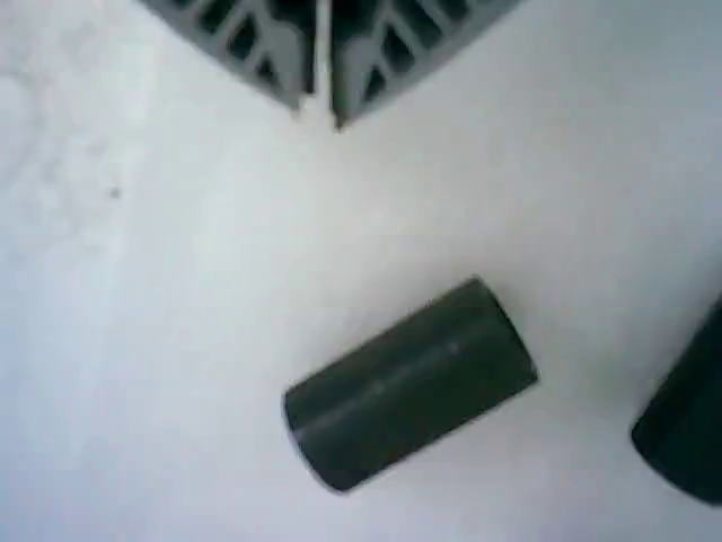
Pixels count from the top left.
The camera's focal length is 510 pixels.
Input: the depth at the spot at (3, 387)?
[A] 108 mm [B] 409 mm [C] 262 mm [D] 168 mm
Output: [D]
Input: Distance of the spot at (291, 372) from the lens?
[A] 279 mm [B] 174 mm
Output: [B]
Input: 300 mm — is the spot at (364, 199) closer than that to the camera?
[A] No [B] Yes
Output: [B]
